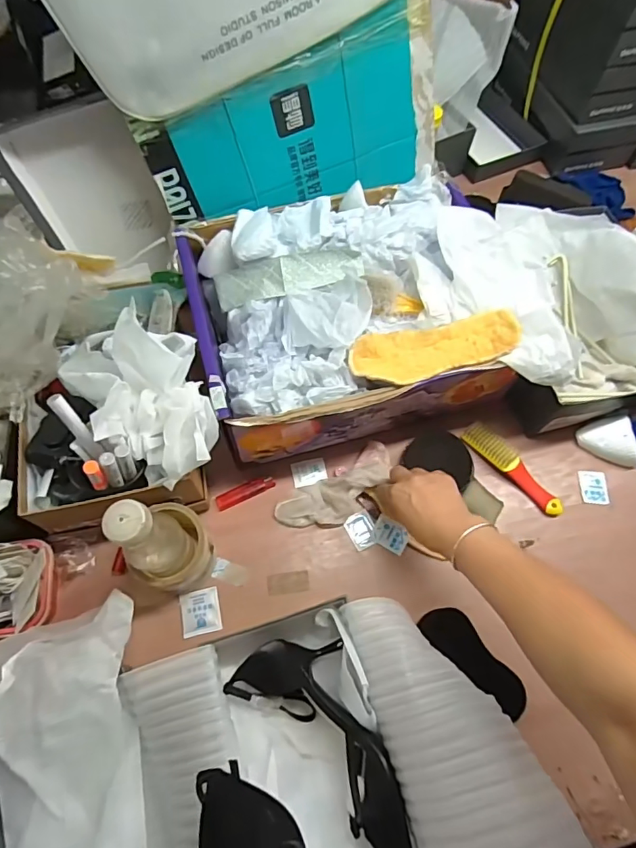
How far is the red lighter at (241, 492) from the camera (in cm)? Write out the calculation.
Opposite edges: (215, 505), (273, 479)
Physical span ≈ 8.4 cm
Span in pixels = √((273 − 215)² + (505 − 479)²) = 64 px
Focal length ≈ 490 px
Depth = focal length × physical span / span in pixels = 490 × 8.4 / 64 = 64.3 cm
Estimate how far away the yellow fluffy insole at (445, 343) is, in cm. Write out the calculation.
Opposite edges: (349, 367), (521, 334)
Physical span ≈ 20.6 cm
Span in pixels = √((521 − 349)² + (367 − 334)²) = 175 px
Depth = focal length × physical span / span in pixels = 490 × 20.6 / 175 = 57.7 cm
